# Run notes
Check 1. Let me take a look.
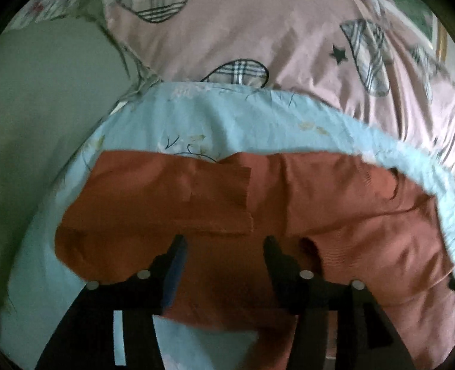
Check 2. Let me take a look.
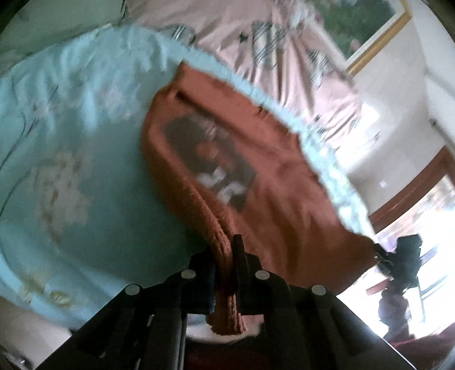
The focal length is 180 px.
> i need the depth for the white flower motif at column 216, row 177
9 in
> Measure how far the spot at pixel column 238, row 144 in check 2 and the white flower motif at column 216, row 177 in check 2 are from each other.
5 in
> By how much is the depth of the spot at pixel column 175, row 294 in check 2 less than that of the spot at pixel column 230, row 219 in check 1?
4 in
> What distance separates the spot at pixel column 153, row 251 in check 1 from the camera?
6 in
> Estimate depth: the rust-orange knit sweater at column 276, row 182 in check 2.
13 in
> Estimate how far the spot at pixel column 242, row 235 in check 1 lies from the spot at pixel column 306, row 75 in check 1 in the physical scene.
14 in
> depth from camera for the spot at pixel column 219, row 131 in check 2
13 in
